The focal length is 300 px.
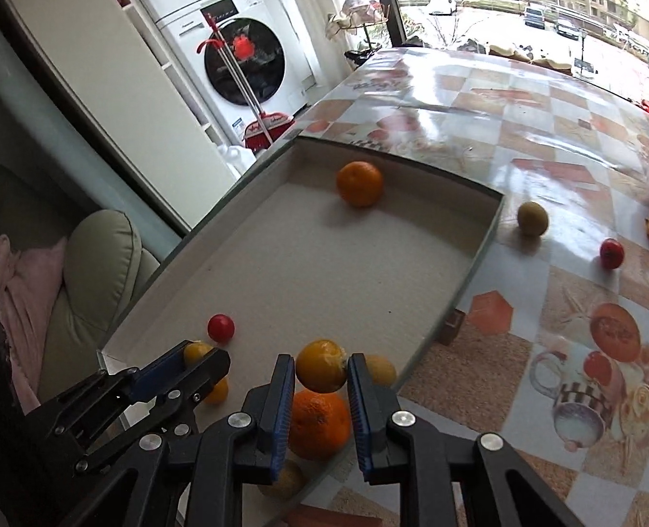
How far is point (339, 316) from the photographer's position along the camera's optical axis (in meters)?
0.192

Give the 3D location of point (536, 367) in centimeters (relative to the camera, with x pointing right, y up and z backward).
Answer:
(12.7, -5.8, -13.5)

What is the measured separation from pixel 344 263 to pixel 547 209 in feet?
0.580

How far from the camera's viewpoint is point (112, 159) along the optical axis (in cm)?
67.6

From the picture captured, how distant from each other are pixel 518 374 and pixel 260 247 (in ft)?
0.713

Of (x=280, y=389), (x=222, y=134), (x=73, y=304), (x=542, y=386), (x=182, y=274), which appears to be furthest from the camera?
(x=222, y=134)

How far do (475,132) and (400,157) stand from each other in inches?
4.87

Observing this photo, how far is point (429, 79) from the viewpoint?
1.177ft

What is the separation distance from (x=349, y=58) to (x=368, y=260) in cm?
168.8

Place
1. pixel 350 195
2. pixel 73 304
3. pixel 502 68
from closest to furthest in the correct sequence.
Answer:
pixel 350 195 → pixel 502 68 → pixel 73 304

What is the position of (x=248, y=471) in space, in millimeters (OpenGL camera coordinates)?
(-19, -50, -58)

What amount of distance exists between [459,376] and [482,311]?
0.044 meters

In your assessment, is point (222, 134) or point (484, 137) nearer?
point (484, 137)

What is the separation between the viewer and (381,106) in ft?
1.113

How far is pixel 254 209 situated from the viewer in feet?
0.923

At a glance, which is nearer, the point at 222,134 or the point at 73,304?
the point at 73,304

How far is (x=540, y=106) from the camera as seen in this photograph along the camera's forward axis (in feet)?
0.876

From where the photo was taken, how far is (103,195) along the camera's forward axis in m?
0.695

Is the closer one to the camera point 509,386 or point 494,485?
point 494,485

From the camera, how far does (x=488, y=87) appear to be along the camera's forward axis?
1.029ft

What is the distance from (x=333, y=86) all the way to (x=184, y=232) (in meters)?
1.333

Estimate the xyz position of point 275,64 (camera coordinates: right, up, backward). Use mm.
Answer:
(-246, 1059, -1288)

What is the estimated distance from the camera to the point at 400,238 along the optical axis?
0.698 ft
